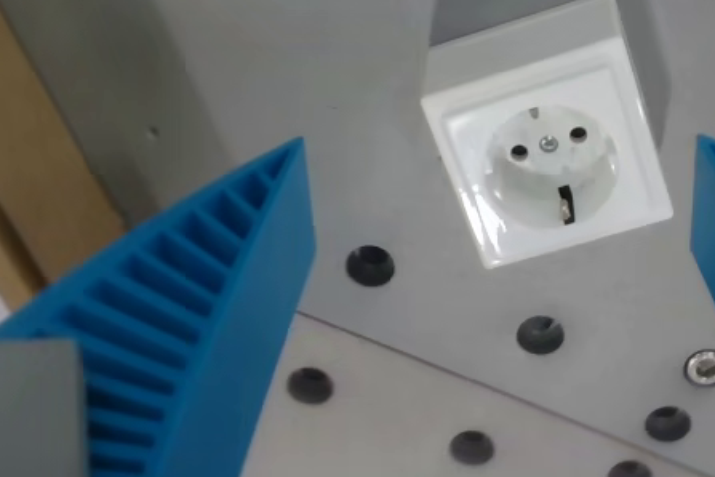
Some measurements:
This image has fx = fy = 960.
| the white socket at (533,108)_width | 61 millimeters |
